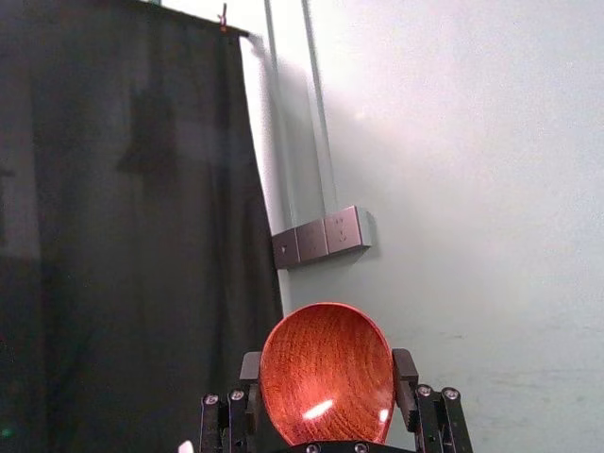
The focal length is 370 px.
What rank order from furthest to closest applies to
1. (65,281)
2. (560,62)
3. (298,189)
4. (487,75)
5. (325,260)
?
(298,189)
(325,260)
(65,281)
(487,75)
(560,62)

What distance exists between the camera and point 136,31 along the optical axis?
3.074 feet

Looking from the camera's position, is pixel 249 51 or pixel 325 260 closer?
pixel 325 260

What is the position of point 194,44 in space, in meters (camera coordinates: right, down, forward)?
(-0.298, -0.511, 1.032)

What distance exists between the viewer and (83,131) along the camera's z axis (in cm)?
79.8

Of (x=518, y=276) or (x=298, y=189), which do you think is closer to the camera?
(x=518, y=276)

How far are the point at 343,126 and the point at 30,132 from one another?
2.126 feet

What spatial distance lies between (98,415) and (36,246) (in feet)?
1.113

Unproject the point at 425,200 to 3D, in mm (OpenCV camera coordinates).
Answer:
(235, -51, 705)

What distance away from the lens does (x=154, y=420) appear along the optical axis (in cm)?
73.6

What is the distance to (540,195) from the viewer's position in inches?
22.75

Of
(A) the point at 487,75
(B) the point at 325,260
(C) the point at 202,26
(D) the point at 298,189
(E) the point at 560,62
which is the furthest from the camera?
(C) the point at 202,26

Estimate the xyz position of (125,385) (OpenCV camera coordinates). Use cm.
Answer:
(-34.7, 31.2, 72.6)

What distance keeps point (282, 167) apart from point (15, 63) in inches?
24.01

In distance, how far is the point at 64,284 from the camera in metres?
0.710

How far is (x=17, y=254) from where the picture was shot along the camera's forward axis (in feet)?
2.218

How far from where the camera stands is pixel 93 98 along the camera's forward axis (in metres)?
0.829

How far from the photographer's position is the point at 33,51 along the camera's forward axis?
0.781 metres

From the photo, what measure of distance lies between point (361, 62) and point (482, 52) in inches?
10.32

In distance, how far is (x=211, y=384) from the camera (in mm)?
807

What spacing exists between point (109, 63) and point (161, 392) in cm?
75.4

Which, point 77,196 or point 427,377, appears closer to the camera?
point 427,377

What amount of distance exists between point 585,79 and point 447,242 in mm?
318
